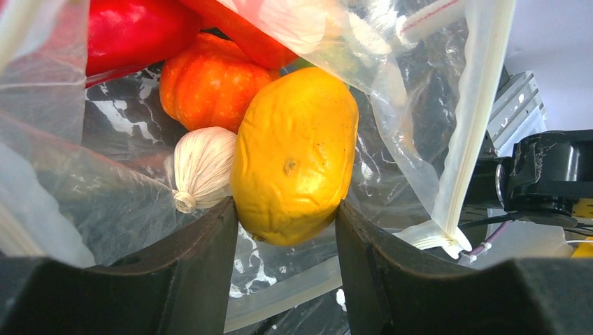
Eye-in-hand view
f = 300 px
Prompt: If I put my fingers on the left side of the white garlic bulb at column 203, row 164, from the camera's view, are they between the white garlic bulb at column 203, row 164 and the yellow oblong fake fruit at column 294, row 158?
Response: No

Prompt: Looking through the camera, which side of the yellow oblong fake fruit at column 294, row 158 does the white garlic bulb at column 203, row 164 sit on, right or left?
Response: Left

